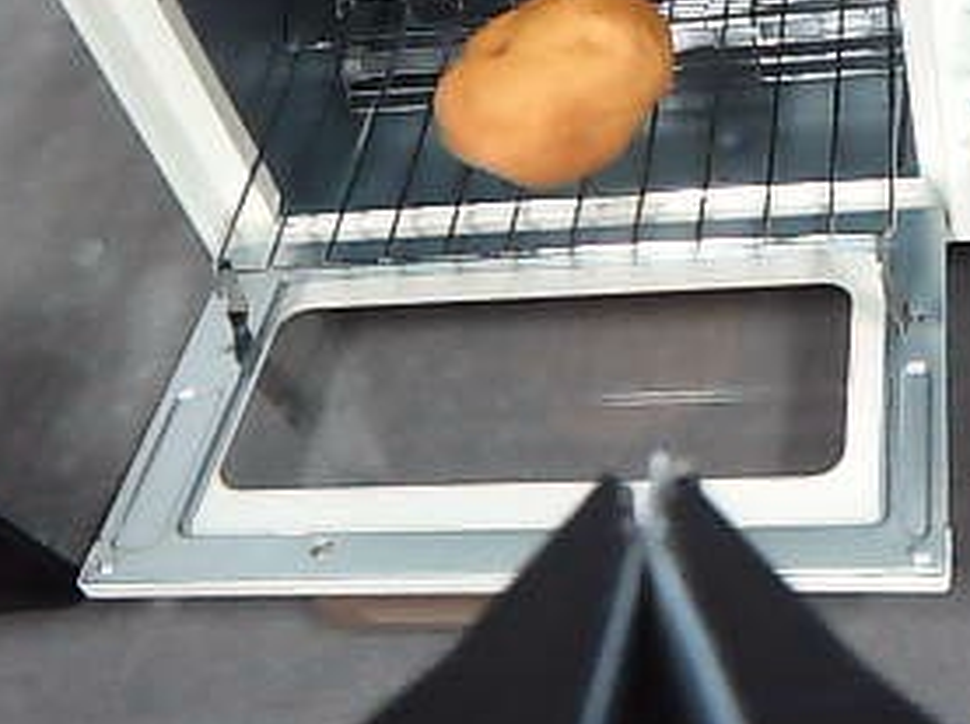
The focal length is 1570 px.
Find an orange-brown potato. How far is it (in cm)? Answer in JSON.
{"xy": [548, 89], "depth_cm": 53.4}
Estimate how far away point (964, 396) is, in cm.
56.8
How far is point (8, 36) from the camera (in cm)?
84.8
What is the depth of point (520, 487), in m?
0.53
